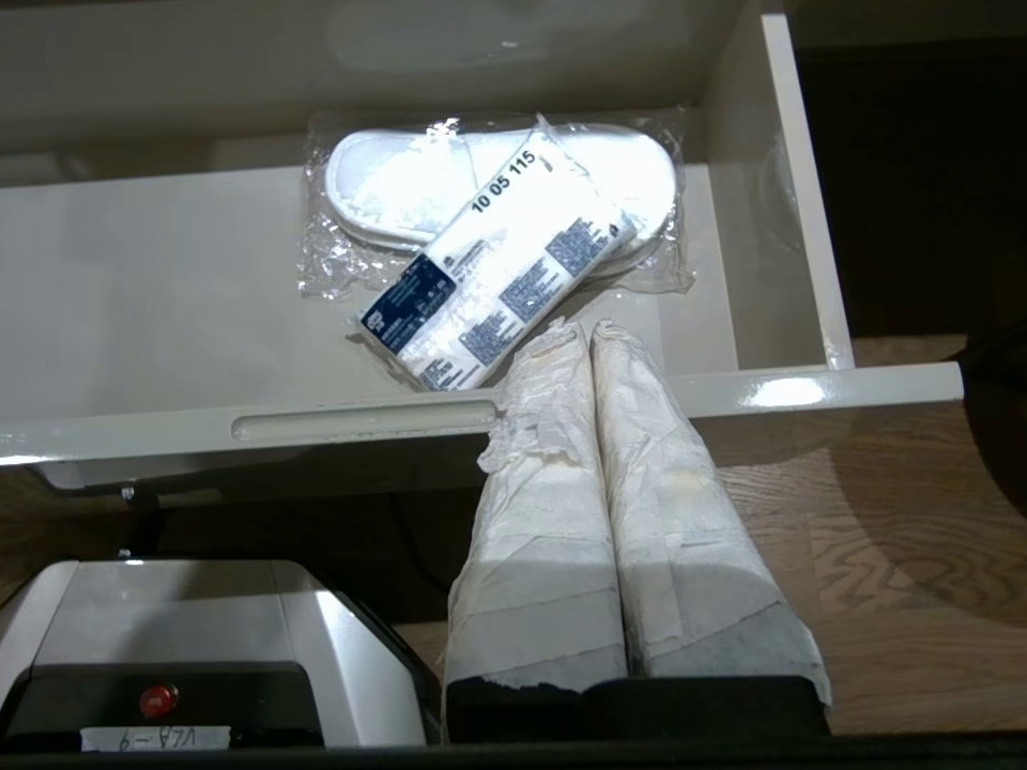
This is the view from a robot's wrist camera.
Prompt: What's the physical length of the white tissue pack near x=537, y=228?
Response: 19.0 cm.

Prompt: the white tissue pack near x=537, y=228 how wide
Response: 9.4 cm.

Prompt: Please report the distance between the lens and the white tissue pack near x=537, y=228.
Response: 48.8 cm.

